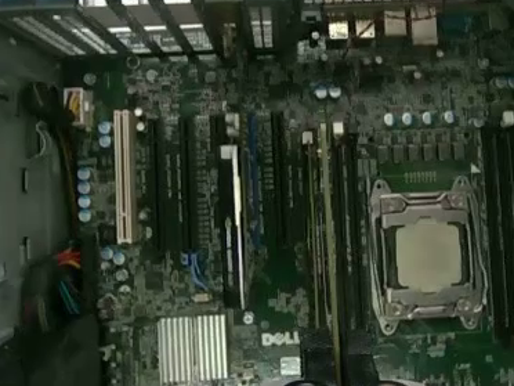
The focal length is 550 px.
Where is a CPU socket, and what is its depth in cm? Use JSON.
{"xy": [429, 264], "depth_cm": 36.4}
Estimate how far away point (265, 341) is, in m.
0.36
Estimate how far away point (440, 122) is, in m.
0.38
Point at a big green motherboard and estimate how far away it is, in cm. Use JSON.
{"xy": [456, 213], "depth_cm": 36.9}
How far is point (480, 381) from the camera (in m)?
0.37
